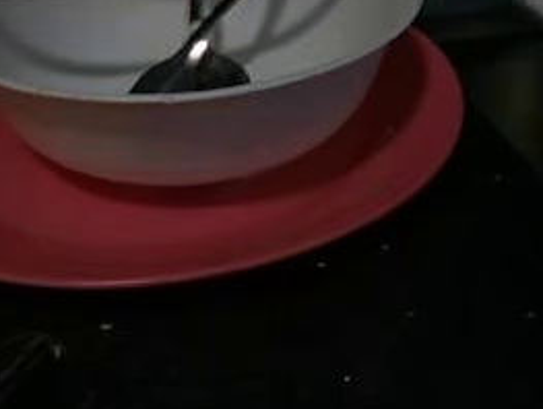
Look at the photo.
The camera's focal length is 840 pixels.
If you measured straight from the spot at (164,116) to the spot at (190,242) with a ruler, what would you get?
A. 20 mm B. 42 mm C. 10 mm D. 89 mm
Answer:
B
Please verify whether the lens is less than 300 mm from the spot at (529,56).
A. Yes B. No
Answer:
B
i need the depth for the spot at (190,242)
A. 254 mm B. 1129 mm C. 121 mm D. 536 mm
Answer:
A
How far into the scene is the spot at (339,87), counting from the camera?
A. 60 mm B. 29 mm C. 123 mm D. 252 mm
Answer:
D
